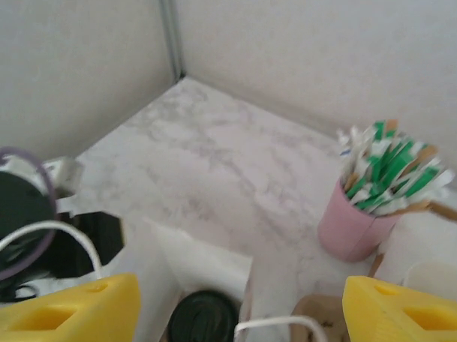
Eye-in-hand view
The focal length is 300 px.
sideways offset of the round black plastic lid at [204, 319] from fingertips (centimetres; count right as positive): -4.3
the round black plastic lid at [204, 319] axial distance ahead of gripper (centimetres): 16.3
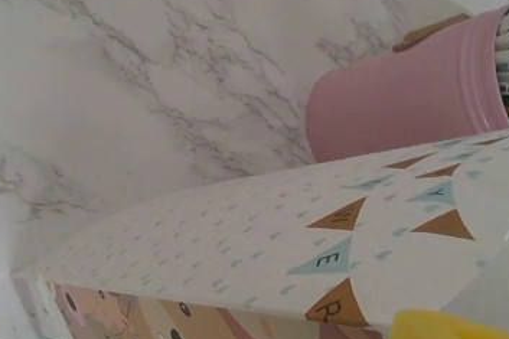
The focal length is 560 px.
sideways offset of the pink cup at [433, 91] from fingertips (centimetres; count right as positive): 15.5
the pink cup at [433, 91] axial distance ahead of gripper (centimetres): 26.9
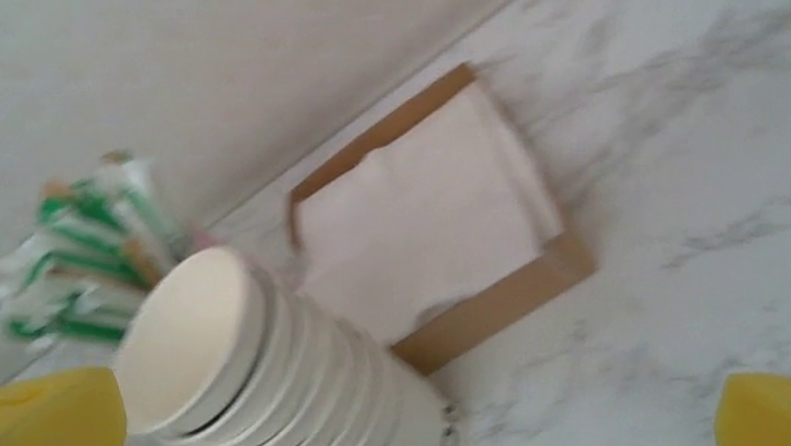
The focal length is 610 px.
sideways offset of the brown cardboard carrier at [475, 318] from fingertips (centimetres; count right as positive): 3.7
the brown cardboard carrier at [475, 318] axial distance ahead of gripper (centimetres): 25.2
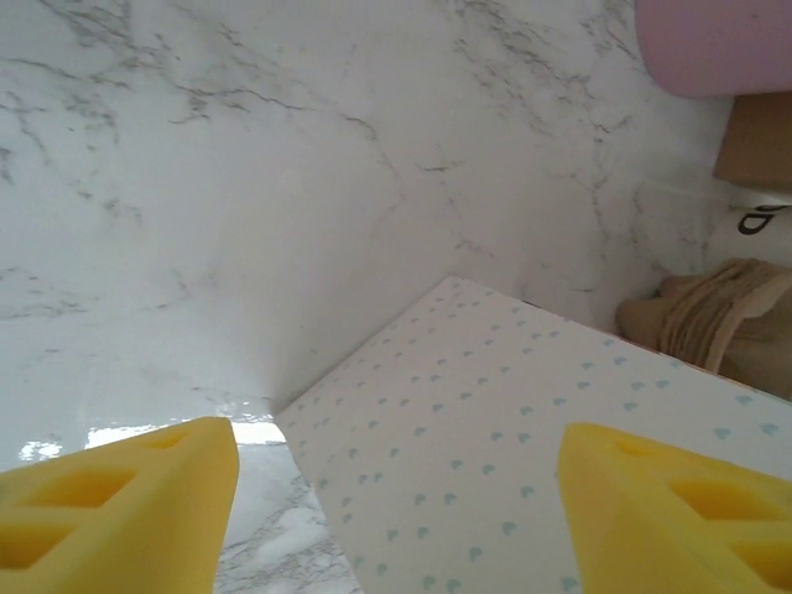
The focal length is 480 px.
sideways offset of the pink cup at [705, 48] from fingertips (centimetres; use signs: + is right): 15.0
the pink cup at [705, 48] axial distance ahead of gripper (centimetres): 20.1
